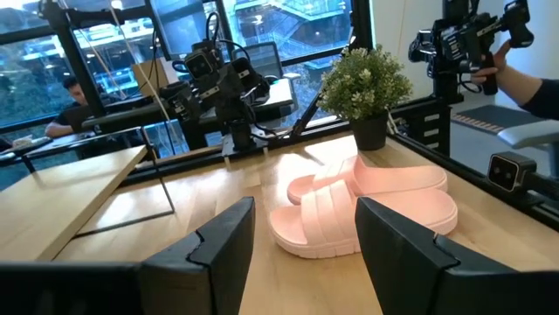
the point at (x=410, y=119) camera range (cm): 84
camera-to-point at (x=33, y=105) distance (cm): 278
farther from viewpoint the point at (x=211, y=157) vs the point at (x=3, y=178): point at (x=3, y=178)
